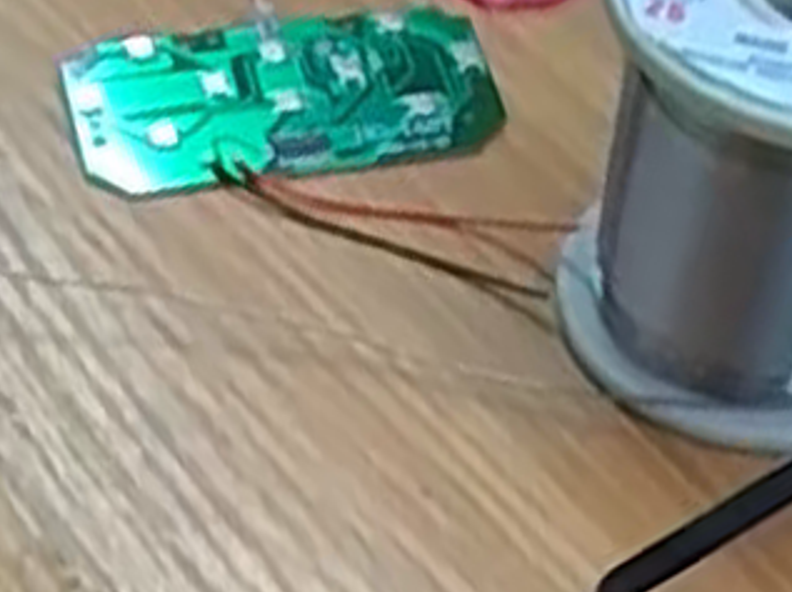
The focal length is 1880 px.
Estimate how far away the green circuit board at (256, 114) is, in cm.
33.2
